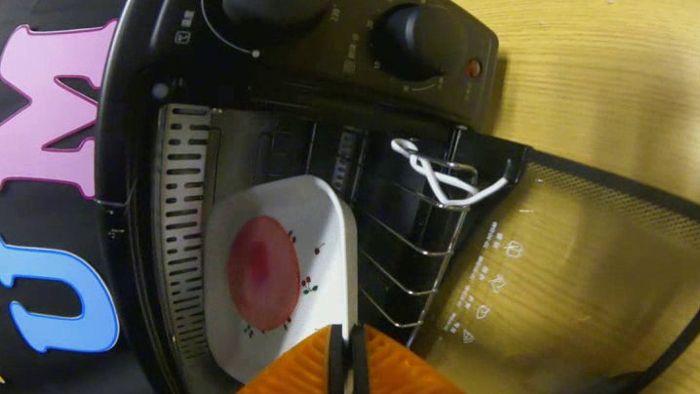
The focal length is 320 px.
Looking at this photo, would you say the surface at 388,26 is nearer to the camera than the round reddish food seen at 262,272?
yes

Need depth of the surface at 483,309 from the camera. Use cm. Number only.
17.9

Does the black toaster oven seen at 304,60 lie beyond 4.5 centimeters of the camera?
yes

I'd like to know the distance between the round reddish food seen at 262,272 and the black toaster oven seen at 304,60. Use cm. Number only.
15.1

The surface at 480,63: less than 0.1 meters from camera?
no

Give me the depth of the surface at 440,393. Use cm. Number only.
8.1

